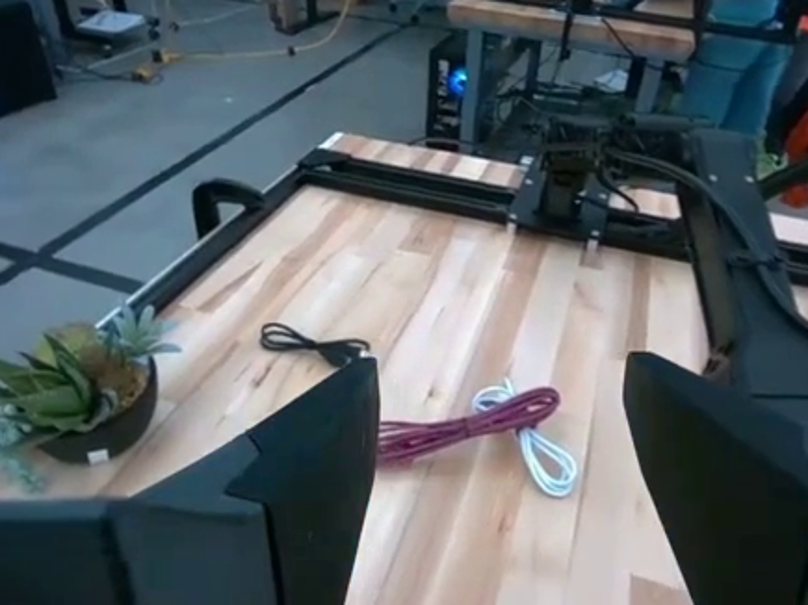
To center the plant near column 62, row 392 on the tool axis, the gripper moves 0.274 m to the left and 0.158 m down.
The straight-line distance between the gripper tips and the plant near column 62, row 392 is 0.408 m.
